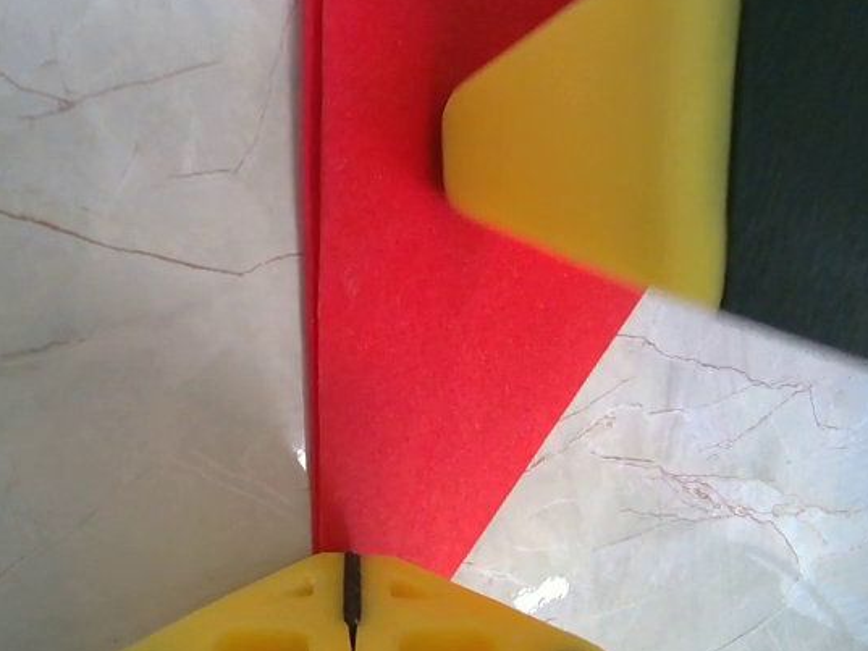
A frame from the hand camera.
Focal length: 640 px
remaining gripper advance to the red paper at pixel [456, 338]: 1.9 centimetres
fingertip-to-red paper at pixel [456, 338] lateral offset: right 1.6 centimetres
